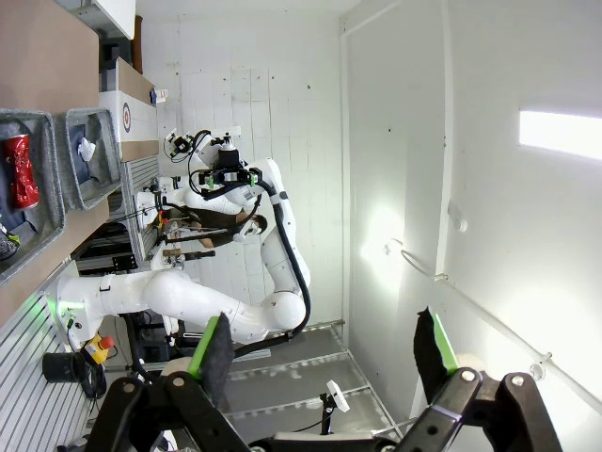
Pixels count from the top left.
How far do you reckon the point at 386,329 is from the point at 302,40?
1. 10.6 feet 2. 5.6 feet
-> 1. 10.6 feet
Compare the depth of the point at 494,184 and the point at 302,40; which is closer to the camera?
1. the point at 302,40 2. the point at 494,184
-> 2. the point at 494,184
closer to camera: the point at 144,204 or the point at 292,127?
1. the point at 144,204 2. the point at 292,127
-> 1. the point at 144,204
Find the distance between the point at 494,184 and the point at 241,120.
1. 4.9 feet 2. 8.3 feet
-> 2. 8.3 feet
